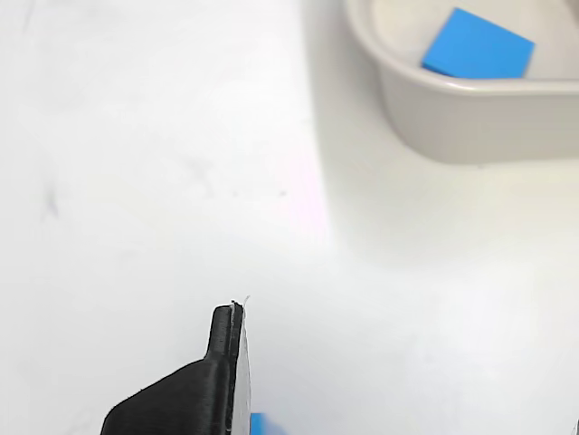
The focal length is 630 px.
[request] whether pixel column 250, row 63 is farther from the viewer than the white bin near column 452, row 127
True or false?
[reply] true
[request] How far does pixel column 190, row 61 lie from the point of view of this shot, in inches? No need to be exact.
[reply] 14 in
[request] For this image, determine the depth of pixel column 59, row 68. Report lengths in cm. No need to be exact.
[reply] 37 cm
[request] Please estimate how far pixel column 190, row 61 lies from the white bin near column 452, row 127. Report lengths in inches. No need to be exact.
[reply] 7 in
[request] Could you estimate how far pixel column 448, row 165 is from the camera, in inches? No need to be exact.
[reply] 13 in
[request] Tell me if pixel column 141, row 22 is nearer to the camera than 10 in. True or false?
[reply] false
